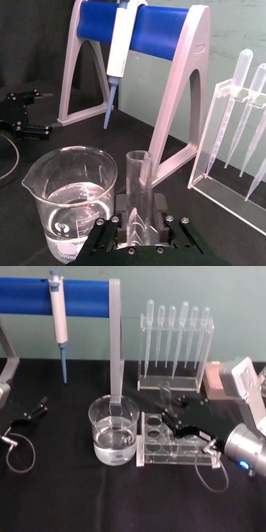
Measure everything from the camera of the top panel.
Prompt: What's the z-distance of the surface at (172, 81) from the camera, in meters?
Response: Approximately 0.31 m

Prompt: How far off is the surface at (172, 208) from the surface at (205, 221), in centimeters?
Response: Approximately 5 cm

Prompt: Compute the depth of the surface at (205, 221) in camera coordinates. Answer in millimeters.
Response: Approximately 335 mm

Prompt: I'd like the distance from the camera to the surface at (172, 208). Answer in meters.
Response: Approximately 0.35 m

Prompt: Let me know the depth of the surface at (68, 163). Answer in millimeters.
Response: Approximately 273 mm

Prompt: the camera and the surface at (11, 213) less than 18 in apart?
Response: Yep

